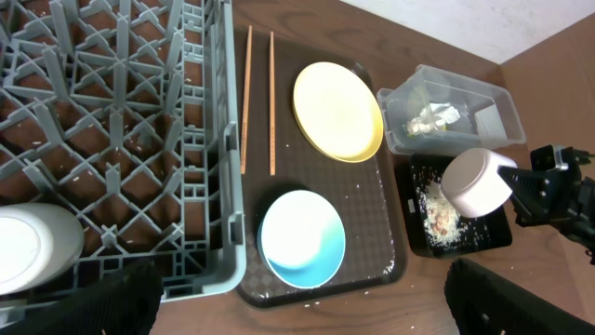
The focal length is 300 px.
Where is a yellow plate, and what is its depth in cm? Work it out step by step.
Pixel: (336, 105)
Edge pixels: (299, 75), (376, 151)
Size in pixels = √((376 - 299)² + (151 - 75)²) = 108 px
Real size ≈ 18.3 cm
Distance from the camera = focal length · real size / size in pixels = 300 · 18.3 / 108 = 50.8 cm
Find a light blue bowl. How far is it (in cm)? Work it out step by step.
Pixel: (300, 231)
Edge pixels: (271, 271), (334, 208)
Size in pixels = √((334 - 271)² + (271 - 208)²) = 89 px
Real size ≈ 11.4 cm
Distance from the camera = focal length · real size / size in pixels = 300 · 11.4 / 89 = 38.4 cm
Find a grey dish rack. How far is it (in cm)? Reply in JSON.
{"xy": [135, 126], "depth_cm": 35.2}
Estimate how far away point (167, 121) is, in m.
0.371
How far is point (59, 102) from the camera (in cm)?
32.0
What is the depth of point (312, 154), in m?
0.476
